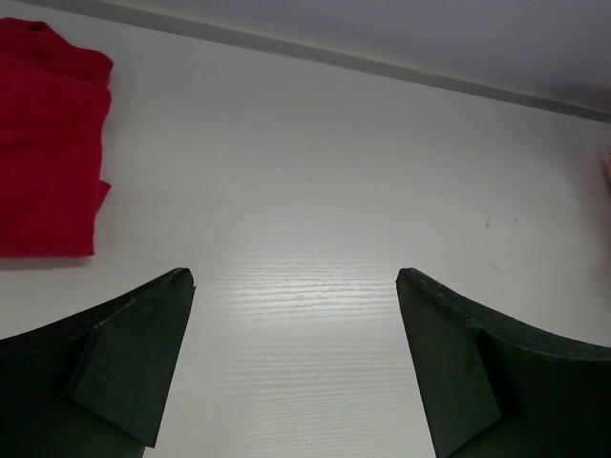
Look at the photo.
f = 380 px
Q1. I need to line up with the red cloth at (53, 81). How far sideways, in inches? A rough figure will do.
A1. 7 to the left

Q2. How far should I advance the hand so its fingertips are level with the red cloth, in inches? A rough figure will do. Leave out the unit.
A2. 7

